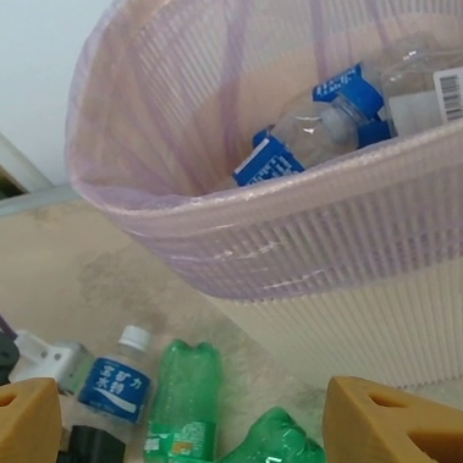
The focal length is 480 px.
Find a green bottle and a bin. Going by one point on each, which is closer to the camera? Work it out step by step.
Green bottle: pixel (180, 451), depth ≈ 39.6 cm
Bin: pixel (382, 264), depth ≈ 22.1 cm
Comparison: 22.1 < 39.6
Closer to the camera: bin
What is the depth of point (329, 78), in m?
0.408
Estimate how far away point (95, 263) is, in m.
0.658
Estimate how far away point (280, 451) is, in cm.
36.1
